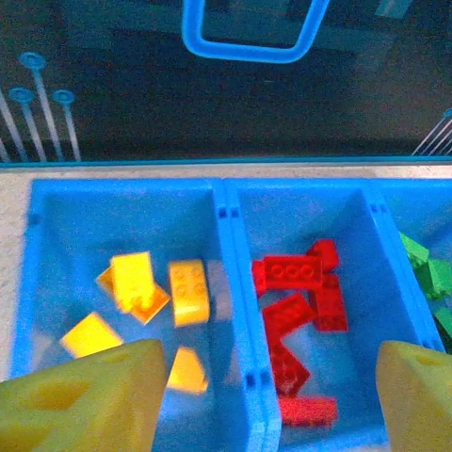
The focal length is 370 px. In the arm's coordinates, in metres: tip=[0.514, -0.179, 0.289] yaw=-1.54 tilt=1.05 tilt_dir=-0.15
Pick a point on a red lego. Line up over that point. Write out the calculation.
Red lego: at (300, 411)
Going straight down, the gripper lands at: (176, 422)
Offset right in the picture ≈ 0.104 m
Offset up in the picture ≈ 0.009 m
Picture right, in the arm's axes = (cos(yaw), sin(yaw)) = (cos(-1.54), sin(-1.54)) = (0.031, -1.000)
Picture up, in the arm's axes = (-sin(yaw), cos(yaw)) = (1.000, 0.031)
Move = offset right · picture right + offset up · picture up = 0.104 · (0.031, -1.000) + 0.009 · (1.000, 0.031) = (0.012, -0.104) m
Target = tip + move = (0.514, -0.179) + (0.012, -0.104) = (0.526, -0.283) m
Length of the move = √(0.012² + (-0.104)²) = 0.105 m
Already lined up (within 0.02 m)? 0.105 ≥ 0.02, so no
